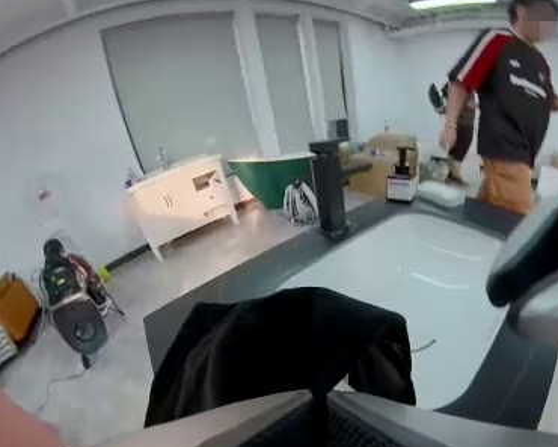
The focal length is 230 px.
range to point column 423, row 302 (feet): 0.9
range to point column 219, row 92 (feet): 9.3
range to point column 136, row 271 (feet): 7.3
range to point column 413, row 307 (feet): 0.9
